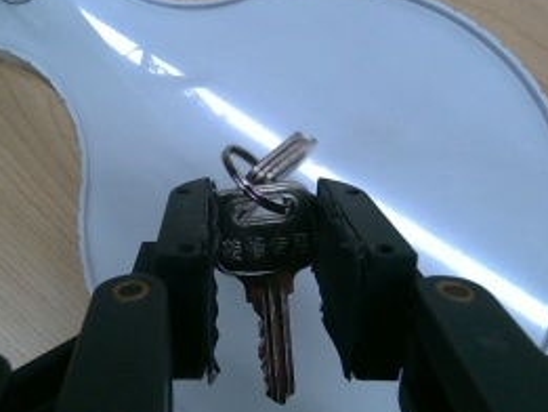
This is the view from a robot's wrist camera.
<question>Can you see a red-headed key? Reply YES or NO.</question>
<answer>NO</answer>
<question>Is point column 498, row 192 or is the key the farther one from the camera? Don't guess: give "N/A" if it isn't shown.</question>
<answer>Point column 498, row 192</answer>
